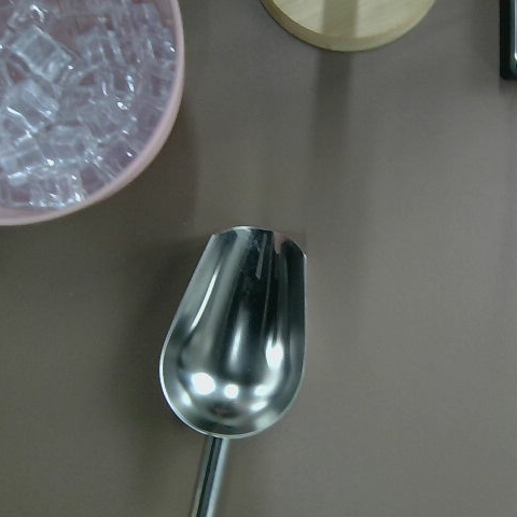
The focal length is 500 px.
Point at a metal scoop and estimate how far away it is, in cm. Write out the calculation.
Position in the image: (234, 347)
Edges: (164, 347), (294, 396)
Size in the image = √((294 − 164)² + (396 − 347)²) = 139 px
Physical size ≈ 9.5 cm
Distance from the camera = focal length × physical size ÷ size in the image = 500 × 9.5 ÷ 139 = 34.2 cm
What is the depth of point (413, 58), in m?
0.378
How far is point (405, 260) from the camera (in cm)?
38.3
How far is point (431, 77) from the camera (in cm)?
37.9
